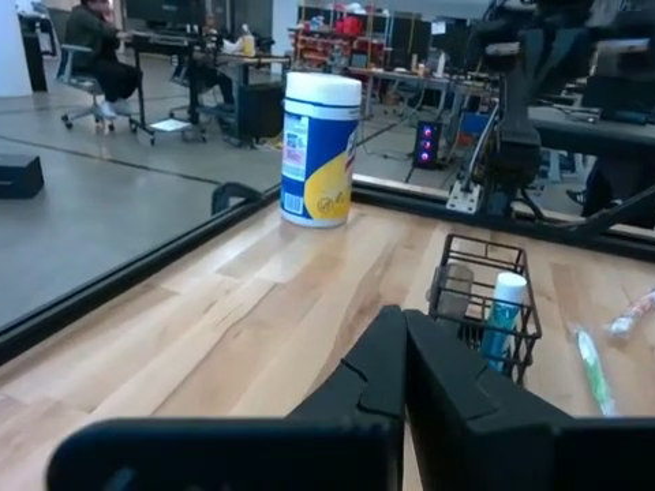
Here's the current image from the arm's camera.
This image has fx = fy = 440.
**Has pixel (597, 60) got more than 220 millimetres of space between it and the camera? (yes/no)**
yes

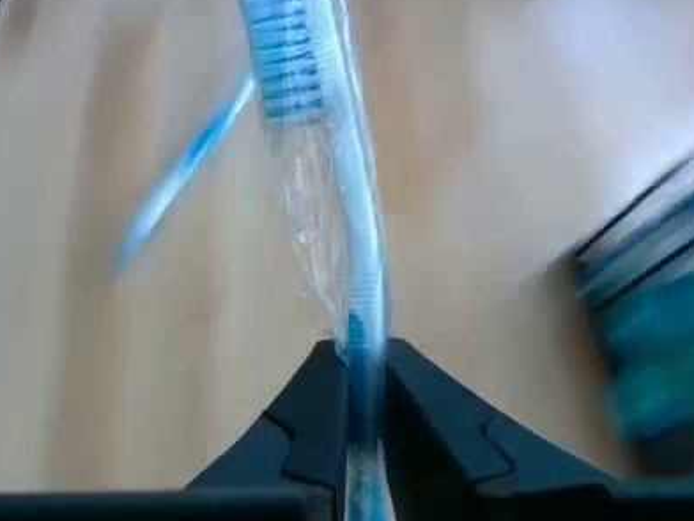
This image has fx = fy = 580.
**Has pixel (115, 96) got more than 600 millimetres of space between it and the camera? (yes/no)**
no

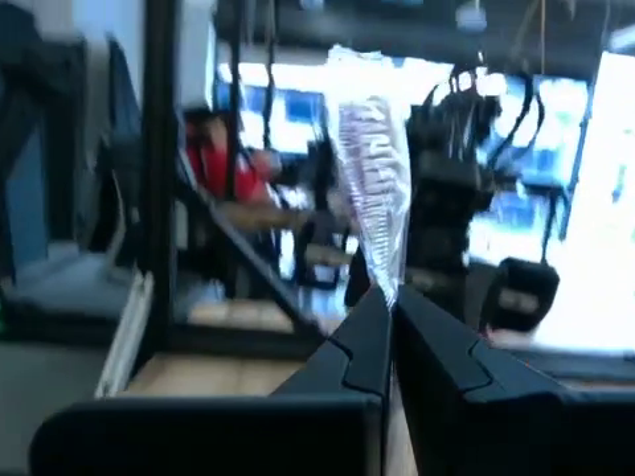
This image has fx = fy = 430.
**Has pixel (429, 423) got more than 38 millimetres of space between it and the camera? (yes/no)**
yes

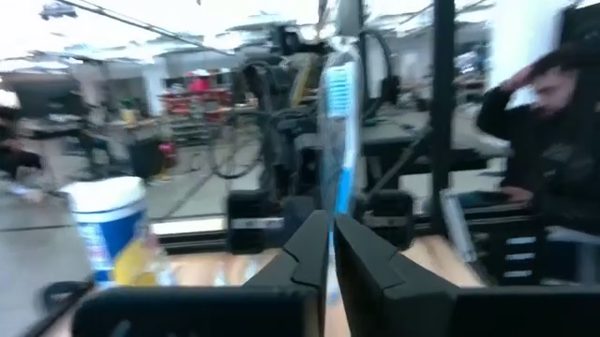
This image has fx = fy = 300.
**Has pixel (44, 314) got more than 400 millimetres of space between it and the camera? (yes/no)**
yes

